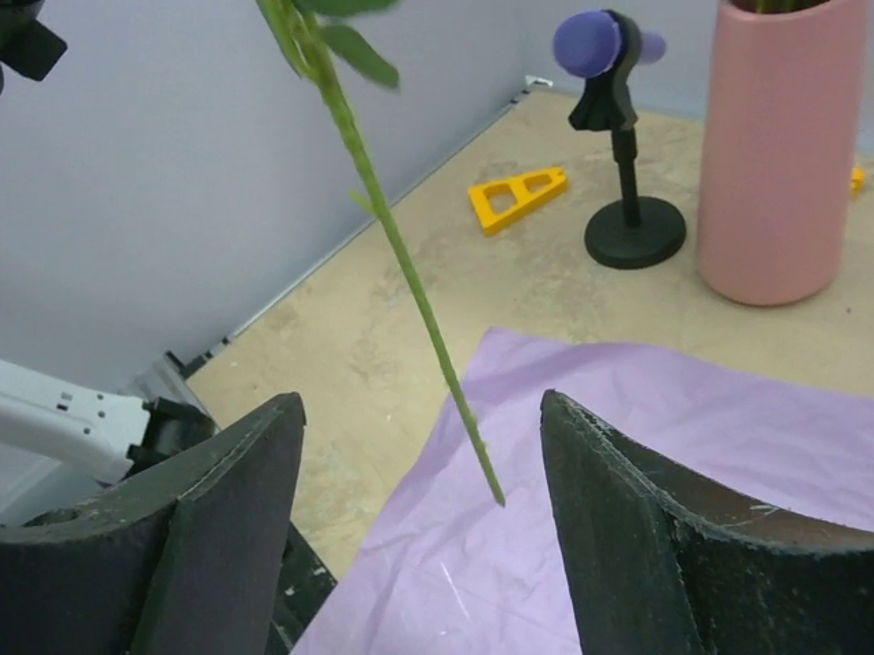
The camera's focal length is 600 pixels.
The salmon-pink vase @ column 778, row 147 lies roughly 43.5 cm from the fingertips.
